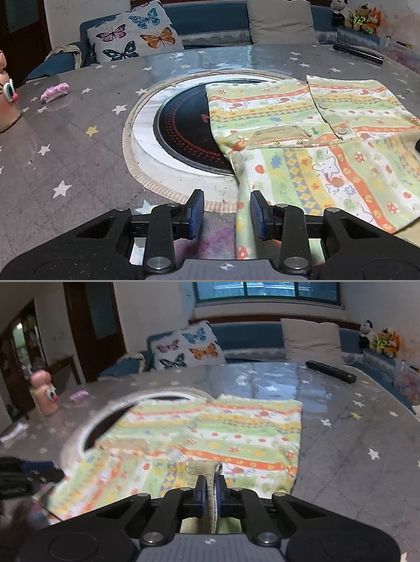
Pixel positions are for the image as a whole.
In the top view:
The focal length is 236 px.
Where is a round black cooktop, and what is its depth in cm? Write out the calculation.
Pixel: (185, 125)
Endpoints: (161, 145), (210, 131)
Span in pixels = sqrt((210 - 161)**2 + (145 - 131)**2) = 51 px
Real span ~ 6.1 cm
Distance = focal length * real span / span in pixels = 236 * 6.1 / 51 = 28.2 cm
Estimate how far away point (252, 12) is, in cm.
167.5
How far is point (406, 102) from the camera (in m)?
0.352
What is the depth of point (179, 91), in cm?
36.8
